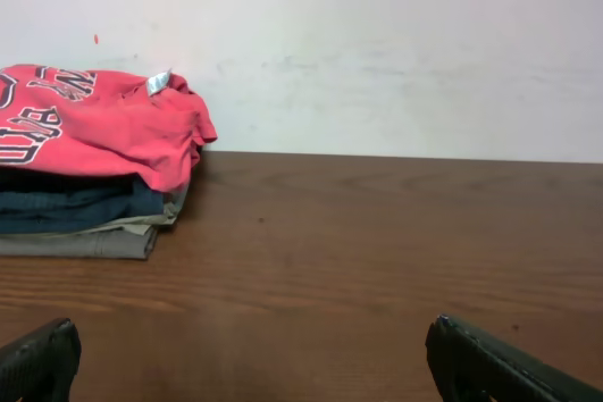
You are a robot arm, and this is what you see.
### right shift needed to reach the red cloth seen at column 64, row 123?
nope

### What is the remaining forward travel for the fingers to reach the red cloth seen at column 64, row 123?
0.292 m or so.

